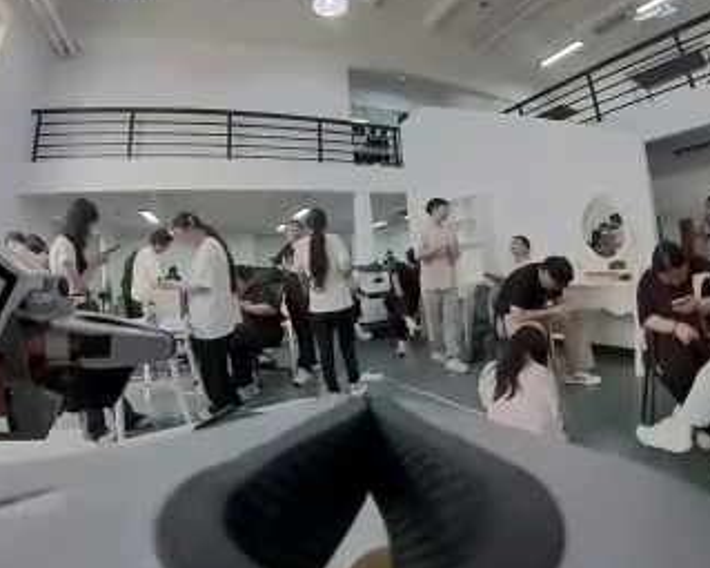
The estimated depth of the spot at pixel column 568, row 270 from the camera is 2.29 m.
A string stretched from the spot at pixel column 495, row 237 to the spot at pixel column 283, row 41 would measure 5.26 m.
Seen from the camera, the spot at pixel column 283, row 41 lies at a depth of 5.31 m.
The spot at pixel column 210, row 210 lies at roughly 6.09 m from the camera.
